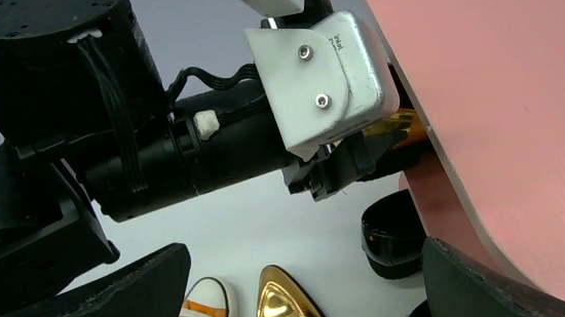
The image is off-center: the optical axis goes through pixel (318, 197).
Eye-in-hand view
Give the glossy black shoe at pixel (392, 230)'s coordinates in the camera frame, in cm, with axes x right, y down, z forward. (8.4, 3.7, 45.9)
